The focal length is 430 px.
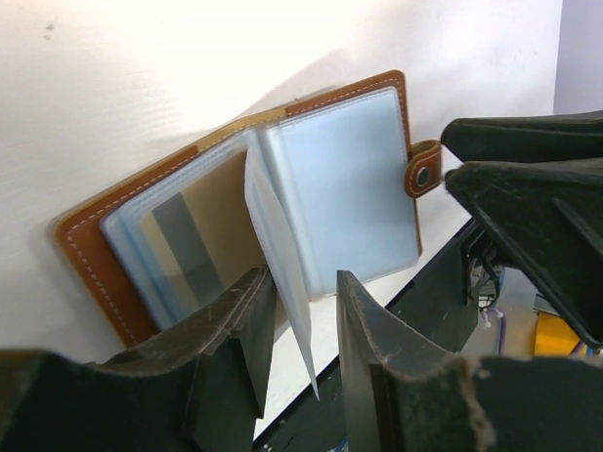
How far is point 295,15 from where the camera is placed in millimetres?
189

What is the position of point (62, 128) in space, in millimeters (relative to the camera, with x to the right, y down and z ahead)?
(-69, -28, 125)

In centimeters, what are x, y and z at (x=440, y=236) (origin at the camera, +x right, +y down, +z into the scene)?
(11.9, 0.9, 35.7)

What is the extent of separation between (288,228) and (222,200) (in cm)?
3.6

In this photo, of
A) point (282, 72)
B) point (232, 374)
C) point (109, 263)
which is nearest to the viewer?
point (232, 374)

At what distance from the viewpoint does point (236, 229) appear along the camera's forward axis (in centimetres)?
17.4

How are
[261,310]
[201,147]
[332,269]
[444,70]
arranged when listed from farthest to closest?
[444,70] > [332,269] > [201,147] > [261,310]

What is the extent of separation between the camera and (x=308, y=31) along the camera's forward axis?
0.643ft

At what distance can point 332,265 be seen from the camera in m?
0.21

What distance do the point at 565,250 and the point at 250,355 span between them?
0.401ft

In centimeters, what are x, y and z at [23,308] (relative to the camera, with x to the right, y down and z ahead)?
(-8.0, 2.4, 12.5)

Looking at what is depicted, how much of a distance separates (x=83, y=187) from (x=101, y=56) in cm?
4.0

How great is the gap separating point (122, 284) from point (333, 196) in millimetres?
96

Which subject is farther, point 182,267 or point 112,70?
point 182,267

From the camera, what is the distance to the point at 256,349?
0.11m

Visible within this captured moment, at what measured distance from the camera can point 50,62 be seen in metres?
0.12

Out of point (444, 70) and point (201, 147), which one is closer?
point (201, 147)

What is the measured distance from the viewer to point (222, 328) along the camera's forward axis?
0.09 metres

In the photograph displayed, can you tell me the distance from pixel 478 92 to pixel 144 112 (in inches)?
12.56

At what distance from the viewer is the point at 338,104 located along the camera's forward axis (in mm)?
179

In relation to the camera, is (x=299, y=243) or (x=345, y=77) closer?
(x=299, y=243)

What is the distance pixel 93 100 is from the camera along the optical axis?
0.13 metres

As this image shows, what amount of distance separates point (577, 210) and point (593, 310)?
4.0 centimetres
